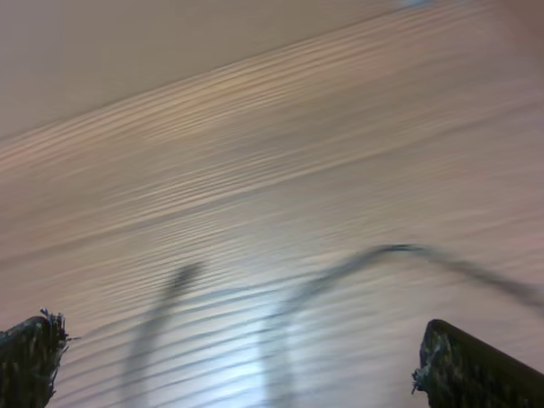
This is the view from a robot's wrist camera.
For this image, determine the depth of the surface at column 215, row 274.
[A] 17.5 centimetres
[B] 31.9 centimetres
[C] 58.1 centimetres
B
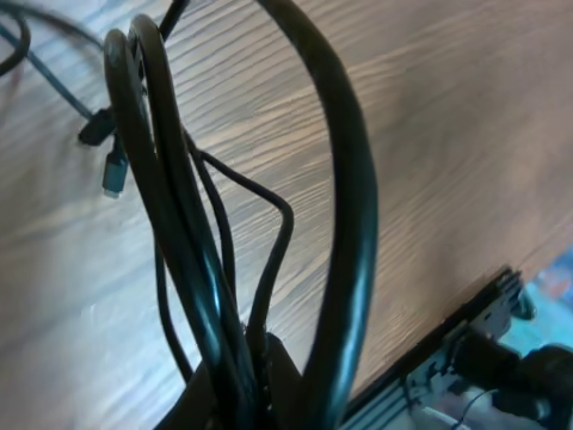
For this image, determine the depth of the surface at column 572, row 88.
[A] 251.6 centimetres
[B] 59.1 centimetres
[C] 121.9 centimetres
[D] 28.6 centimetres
B
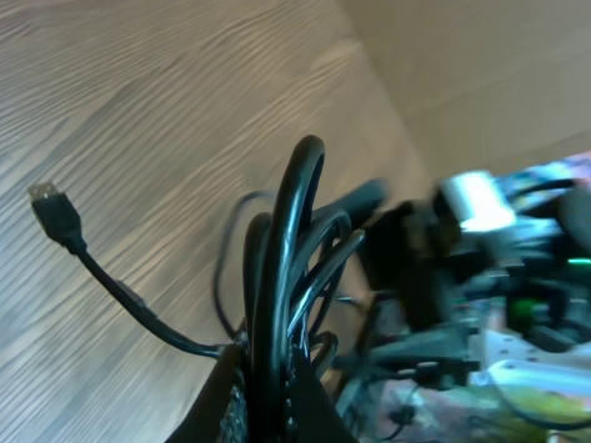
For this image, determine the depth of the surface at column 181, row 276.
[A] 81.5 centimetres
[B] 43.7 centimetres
B
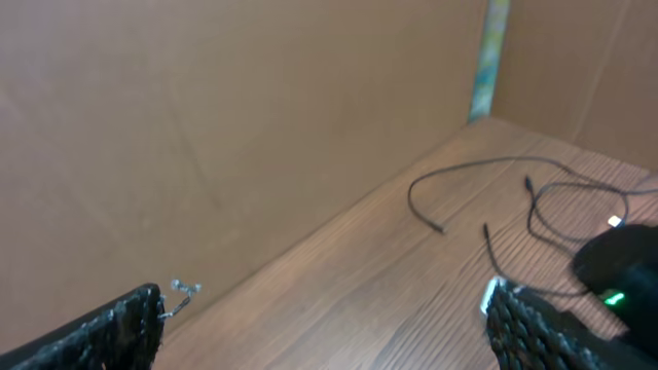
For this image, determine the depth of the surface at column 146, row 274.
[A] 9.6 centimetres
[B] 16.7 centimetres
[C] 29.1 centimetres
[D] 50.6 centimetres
D
